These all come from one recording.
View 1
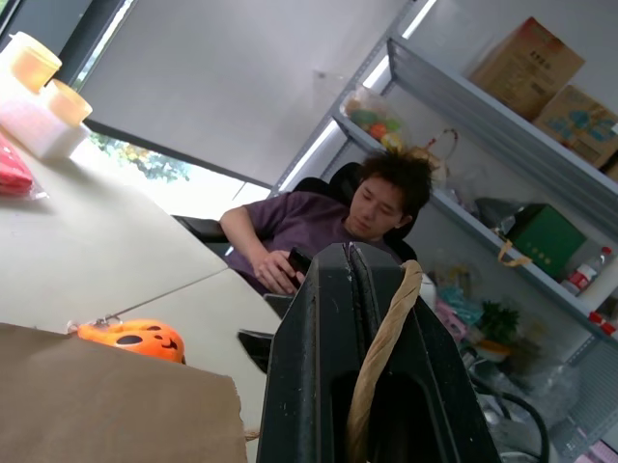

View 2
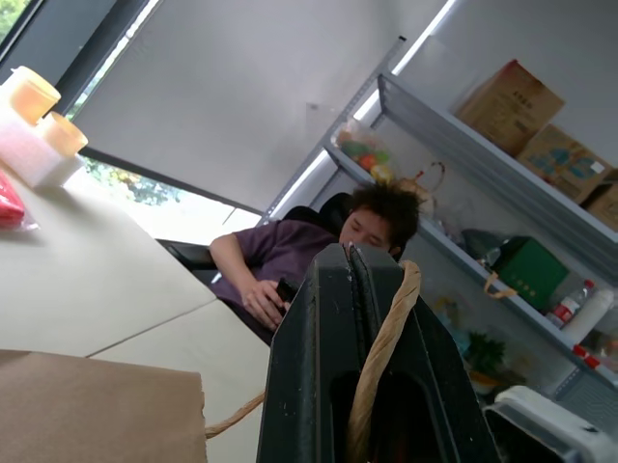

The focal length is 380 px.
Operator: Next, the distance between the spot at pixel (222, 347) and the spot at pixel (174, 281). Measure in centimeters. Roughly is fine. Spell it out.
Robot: Fourteen centimetres
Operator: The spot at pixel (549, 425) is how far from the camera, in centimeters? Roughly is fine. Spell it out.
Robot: Sixteen centimetres
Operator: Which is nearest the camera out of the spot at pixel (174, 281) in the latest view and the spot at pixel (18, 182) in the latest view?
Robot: The spot at pixel (18, 182) in the latest view
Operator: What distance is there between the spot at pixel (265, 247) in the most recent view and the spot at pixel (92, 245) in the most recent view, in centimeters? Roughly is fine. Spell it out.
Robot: Seventy centimetres
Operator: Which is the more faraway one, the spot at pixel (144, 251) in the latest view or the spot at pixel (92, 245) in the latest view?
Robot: The spot at pixel (144, 251) in the latest view
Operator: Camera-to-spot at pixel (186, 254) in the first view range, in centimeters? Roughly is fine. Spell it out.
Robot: Sixty-one centimetres
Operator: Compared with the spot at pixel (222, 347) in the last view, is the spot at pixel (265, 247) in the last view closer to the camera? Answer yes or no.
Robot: No
